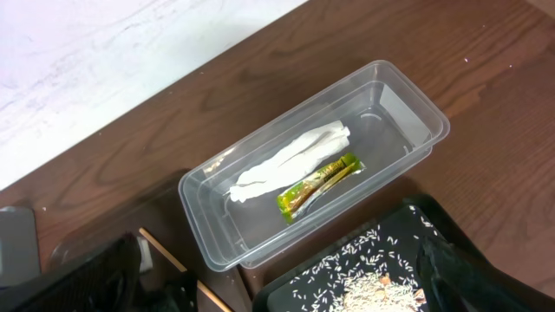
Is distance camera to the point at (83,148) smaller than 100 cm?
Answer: Yes
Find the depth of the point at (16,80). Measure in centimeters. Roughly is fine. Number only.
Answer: 41
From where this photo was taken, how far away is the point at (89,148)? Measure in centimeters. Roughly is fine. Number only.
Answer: 55
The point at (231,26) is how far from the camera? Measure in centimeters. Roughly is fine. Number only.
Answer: 52
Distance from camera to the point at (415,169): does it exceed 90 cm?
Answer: No
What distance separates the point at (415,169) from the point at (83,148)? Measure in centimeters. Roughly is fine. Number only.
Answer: 60
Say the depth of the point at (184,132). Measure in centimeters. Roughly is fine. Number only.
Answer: 51
